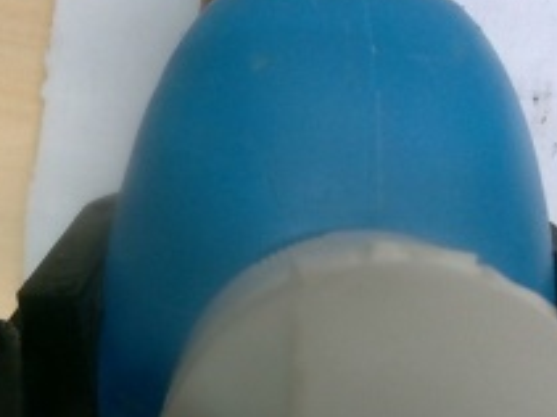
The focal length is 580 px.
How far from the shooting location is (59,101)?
43.4cm

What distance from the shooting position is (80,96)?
1.423ft

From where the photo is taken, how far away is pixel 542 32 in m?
0.439

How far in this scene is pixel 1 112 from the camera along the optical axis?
44.5 centimetres

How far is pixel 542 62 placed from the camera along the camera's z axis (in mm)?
442

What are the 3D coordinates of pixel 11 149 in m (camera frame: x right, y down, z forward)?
(-0.216, -0.048, 0.449)

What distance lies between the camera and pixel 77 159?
44.1 cm

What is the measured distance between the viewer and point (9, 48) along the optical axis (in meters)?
0.437

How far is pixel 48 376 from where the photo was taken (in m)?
0.085

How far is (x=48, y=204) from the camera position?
1.466 feet

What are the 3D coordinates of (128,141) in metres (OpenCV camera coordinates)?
(-0.118, -0.052, 0.439)

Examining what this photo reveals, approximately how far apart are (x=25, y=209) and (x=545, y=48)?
0.426 m

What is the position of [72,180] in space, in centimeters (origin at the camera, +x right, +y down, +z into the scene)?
(-16.3, -2.2, 44.4)
